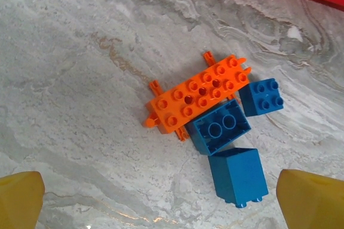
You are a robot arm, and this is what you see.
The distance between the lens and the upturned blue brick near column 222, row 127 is 8.1 inches.
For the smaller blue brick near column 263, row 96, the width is 1.4 inches.
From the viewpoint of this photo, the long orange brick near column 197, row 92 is 8.1 inches away.
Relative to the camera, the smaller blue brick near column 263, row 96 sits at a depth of 8.8 inches.
